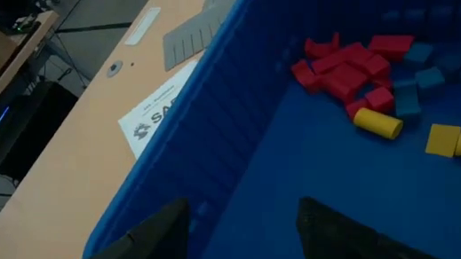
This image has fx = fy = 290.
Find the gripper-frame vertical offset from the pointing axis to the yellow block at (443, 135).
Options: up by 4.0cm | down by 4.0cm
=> down by 4.0cm
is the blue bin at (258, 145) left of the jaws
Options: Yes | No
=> No
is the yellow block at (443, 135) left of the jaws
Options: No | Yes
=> No
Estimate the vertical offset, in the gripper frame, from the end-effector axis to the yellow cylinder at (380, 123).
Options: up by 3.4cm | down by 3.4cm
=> down by 3.4cm
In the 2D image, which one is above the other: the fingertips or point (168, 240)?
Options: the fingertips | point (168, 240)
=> the fingertips
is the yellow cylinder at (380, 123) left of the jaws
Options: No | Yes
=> No
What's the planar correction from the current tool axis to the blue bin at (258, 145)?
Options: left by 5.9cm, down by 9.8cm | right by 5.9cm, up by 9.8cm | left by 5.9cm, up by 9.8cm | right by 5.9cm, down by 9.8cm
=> right by 5.9cm, down by 9.8cm
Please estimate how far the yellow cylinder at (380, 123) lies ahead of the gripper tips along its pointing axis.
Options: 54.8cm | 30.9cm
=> 30.9cm
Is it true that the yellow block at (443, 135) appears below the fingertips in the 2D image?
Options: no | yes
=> no
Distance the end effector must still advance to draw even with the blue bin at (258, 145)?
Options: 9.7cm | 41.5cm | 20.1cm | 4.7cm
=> 41.5cm
